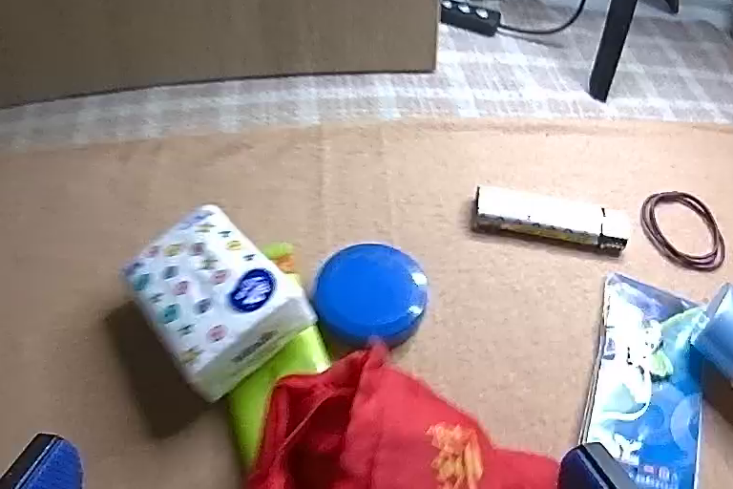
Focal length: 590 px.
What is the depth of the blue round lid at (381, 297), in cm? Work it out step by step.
True size ≈ 5.0 cm
Opposite edges: (318, 276), (424, 312)
Size in the image = √((424 − 318)² + (312 − 276)²) = 112 px
Distance = focal length × true size ÷ size in the image = 590 × 5.0 ÷ 112 = 26.3 cm
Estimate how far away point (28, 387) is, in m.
0.251
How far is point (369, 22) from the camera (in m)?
0.347
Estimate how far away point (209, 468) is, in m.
0.228
